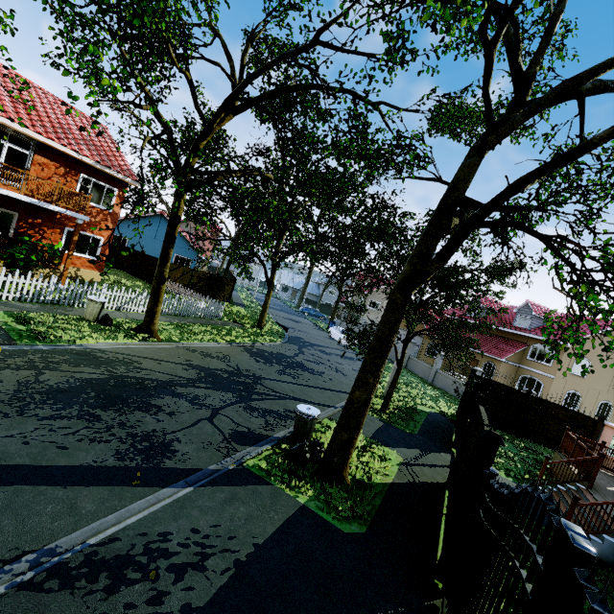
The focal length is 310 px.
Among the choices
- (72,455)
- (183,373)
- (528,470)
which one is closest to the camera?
(72,455)

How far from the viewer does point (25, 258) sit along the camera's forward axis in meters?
12.8

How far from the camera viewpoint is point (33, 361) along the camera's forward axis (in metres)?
8.01

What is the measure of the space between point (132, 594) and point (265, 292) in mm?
70488

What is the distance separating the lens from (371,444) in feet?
31.0

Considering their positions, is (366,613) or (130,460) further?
(130,460)

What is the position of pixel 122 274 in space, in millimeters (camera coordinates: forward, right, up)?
(24812, -14926, 2598)

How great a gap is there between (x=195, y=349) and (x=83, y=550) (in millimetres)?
9805

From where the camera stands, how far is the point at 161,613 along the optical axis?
343 cm

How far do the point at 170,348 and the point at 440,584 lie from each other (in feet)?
36.5

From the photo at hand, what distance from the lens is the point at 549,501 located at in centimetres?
243

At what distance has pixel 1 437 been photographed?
5.21 meters

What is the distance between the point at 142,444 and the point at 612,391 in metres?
38.3

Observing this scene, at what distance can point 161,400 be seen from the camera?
26.8ft

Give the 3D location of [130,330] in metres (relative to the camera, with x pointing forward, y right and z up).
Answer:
(12.73, -7.30, -0.97)

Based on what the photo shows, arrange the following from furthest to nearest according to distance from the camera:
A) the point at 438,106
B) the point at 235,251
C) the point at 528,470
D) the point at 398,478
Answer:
the point at 235,251 → the point at 438,106 → the point at 528,470 → the point at 398,478

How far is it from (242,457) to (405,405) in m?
10.7

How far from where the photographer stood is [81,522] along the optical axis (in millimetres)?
4258

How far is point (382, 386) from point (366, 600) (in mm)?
13912

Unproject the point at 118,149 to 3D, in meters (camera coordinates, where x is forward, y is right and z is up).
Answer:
(19.33, -11.87, 9.94)

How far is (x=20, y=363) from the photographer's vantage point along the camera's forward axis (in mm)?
7723

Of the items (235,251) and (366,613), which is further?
(235,251)

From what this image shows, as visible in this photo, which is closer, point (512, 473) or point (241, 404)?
point (241, 404)
